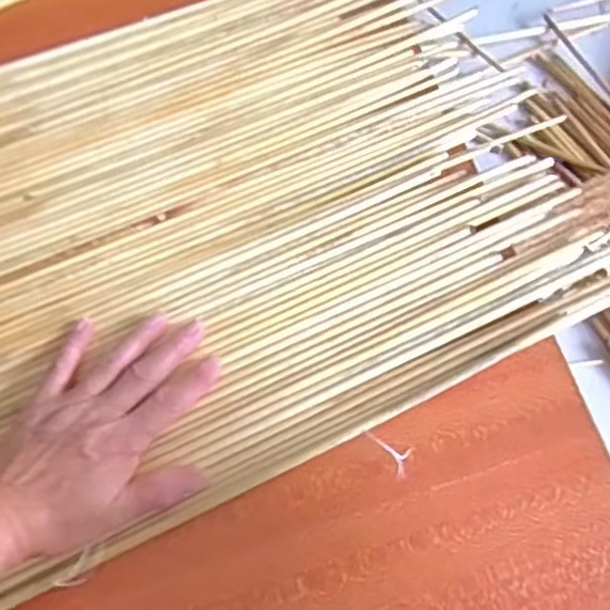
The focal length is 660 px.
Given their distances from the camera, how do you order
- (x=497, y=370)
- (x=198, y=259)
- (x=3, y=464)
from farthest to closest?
(x=198, y=259) > (x=497, y=370) > (x=3, y=464)

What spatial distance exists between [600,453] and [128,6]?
58.4cm

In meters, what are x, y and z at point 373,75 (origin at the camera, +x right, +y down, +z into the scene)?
(0.060, -0.200, 0.584)

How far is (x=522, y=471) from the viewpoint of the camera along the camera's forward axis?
1.458ft

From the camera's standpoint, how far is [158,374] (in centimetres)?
46.7

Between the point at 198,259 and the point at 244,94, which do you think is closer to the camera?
the point at 198,259

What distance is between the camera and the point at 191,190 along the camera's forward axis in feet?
1.793

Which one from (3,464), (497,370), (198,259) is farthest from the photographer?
(198,259)

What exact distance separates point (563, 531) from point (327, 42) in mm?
448

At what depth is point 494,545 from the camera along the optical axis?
1.403 ft

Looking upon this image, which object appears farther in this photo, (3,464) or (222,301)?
(222,301)

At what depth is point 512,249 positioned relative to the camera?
50.4 cm

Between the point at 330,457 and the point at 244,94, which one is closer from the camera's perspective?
the point at 330,457

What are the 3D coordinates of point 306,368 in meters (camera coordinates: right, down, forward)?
(0.001, 0.046, 0.486)

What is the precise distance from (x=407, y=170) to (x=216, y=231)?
162 mm

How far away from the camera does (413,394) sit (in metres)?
0.461

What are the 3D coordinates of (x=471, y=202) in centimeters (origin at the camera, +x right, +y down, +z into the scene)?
(13.3, -8.1, 52.2)

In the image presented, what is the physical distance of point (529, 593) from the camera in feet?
1.357

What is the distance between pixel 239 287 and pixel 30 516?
21.1 cm

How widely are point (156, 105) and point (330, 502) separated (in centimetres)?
36.6

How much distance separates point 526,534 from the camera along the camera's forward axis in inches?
16.87

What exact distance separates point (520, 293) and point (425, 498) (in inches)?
6.61

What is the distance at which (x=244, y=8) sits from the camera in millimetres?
615
